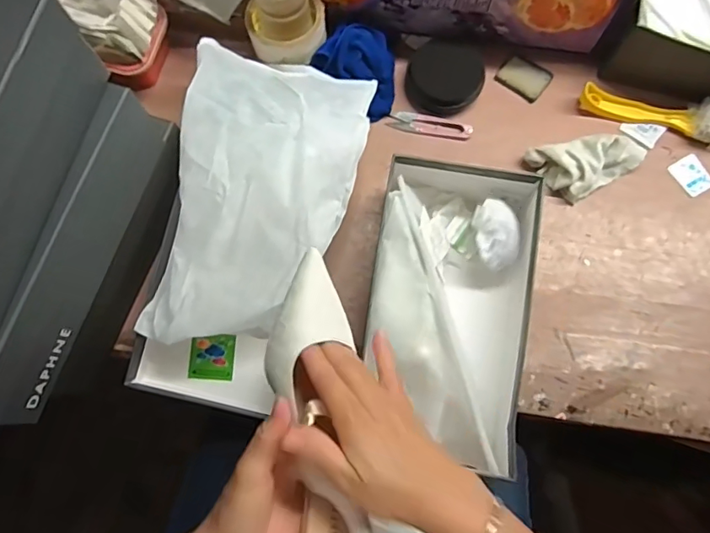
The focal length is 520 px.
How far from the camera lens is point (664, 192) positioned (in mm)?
609

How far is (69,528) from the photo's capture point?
1.27 metres

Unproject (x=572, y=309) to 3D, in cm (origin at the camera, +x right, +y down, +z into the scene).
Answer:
(24.3, 4.8, 57.8)

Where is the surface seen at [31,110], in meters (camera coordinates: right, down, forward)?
(-0.230, -0.111, 0.368)

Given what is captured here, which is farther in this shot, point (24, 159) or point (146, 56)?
point (146, 56)

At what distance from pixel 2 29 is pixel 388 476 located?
380mm

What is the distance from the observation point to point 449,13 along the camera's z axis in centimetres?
62.4

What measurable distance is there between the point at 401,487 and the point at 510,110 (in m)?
0.48

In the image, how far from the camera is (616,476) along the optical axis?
1201mm

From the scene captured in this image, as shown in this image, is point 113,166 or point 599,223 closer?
point 113,166

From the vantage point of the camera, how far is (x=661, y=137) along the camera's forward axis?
62.0 cm

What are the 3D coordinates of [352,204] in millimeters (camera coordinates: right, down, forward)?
(-4, -74, 615)

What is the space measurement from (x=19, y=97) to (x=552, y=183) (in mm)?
524

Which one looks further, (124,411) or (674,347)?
(124,411)

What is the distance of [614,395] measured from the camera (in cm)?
54.8

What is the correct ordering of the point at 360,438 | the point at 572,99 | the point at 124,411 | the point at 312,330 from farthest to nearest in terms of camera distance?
the point at 124,411
the point at 572,99
the point at 312,330
the point at 360,438

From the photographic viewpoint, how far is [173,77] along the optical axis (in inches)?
26.93

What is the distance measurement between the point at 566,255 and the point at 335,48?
36.3 centimetres

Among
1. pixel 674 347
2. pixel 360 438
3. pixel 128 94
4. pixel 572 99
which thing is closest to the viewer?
pixel 360 438

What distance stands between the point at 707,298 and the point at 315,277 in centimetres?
45.8

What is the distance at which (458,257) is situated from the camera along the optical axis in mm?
585

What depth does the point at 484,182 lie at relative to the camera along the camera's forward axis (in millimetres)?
559

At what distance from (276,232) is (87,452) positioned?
44.06 inches
